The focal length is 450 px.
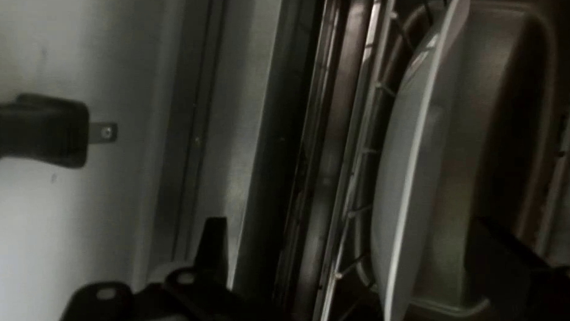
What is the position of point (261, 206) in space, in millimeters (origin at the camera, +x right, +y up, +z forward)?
(-11, -22, 213)

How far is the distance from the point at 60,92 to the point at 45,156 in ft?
0.113

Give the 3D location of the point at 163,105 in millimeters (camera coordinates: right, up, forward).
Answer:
(-50, 23, 183)

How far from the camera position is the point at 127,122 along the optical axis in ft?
0.547

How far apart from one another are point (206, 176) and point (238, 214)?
0.021 meters

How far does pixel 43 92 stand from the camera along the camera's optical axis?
0.133m

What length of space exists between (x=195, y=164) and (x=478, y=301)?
0.774 feet

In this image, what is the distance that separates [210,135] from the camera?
0.618 ft

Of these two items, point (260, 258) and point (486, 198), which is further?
point (486, 198)

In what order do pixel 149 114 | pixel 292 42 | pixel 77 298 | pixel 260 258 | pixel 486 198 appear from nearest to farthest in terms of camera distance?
pixel 77 298
pixel 149 114
pixel 292 42
pixel 260 258
pixel 486 198

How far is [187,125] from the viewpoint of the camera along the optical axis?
18.3cm

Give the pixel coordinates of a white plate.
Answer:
(414, 172)

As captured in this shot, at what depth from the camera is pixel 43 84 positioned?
0.132 m

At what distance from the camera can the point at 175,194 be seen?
0.614 ft

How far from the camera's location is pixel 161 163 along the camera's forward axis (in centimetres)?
18.7

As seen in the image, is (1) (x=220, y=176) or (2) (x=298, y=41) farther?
(2) (x=298, y=41)

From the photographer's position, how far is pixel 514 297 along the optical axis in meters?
0.133

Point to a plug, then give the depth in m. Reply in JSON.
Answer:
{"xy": [24, 130], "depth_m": 0.104}

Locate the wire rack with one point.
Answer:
(349, 214)

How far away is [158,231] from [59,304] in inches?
1.87
